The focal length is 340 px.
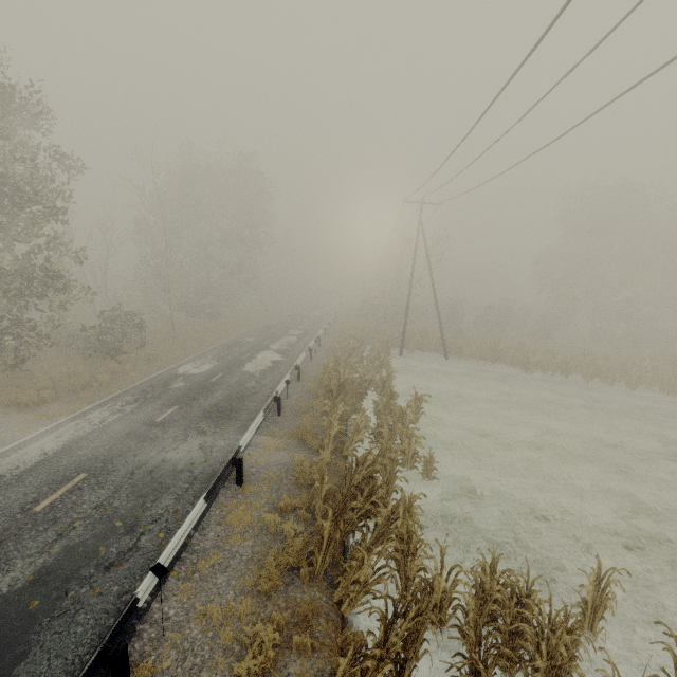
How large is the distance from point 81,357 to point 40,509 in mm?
15434

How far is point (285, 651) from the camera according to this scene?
5582mm

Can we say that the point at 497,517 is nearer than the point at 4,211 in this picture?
Yes

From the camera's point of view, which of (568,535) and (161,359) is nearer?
(568,535)

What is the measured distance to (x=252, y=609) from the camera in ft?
20.4

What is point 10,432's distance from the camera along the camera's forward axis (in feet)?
40.3

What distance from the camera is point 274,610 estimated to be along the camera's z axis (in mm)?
6234

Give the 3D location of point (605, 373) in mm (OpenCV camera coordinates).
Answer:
(18062, 2396, 22891)

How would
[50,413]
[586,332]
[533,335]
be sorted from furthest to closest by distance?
[586,332], [533,335], [50,413]

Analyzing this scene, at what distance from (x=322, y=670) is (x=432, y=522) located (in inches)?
198

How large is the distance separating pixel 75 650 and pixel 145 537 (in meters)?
2.28

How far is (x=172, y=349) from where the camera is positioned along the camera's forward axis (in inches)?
986

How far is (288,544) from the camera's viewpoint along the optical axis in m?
7.78

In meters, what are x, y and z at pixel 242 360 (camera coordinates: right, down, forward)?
(-6.40, 1.45, 22.62)

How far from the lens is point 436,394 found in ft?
66.1

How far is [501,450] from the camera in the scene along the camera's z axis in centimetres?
1391

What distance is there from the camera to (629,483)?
1185 centimetres

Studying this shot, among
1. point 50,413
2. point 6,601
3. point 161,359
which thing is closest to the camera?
point 6,601

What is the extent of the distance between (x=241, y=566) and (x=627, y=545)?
32.6 feet
